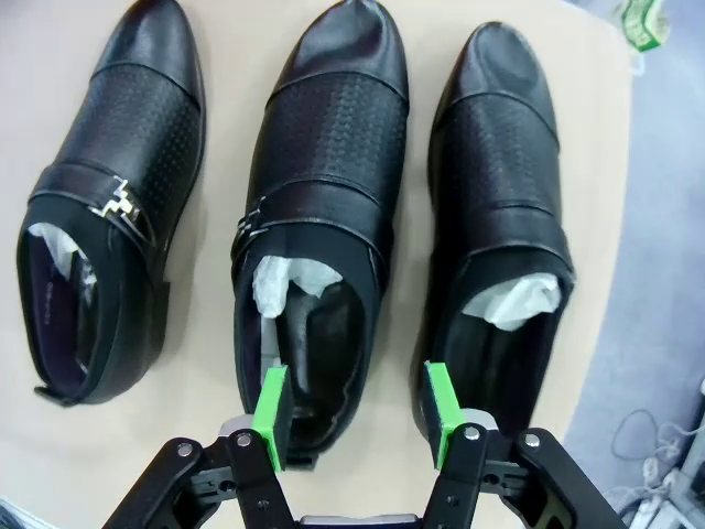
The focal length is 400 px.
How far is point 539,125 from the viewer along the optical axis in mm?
210

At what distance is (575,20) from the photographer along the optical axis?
0.774 feet

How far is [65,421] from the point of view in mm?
280

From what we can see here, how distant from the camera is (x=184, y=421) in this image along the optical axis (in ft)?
0.914

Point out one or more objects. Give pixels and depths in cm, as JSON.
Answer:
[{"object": "tan table", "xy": [224, 67], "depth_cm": 24.0}]

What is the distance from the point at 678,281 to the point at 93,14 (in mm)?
1751

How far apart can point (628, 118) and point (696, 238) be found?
1448 mm

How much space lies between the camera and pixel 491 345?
0.235 m

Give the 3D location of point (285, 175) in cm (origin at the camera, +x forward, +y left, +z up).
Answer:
(18.7, 3.2, 4.7)

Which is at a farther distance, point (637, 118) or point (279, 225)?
point (637, 118)

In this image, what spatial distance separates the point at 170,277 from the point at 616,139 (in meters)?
0.347

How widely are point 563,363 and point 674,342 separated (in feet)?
4.808

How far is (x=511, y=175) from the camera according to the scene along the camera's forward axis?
0.185 metres

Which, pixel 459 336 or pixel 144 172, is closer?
pixel 144 172

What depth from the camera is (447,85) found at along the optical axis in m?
0.225

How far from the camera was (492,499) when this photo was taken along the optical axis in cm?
29.4

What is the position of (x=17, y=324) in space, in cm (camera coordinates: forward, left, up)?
(26.6, 30.1, -4.6)

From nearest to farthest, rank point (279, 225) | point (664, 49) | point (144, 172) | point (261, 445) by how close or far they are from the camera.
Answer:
1. point (261, 445)
2. point (279, 225)
3. point (144, 172)
4. point (664, 49)
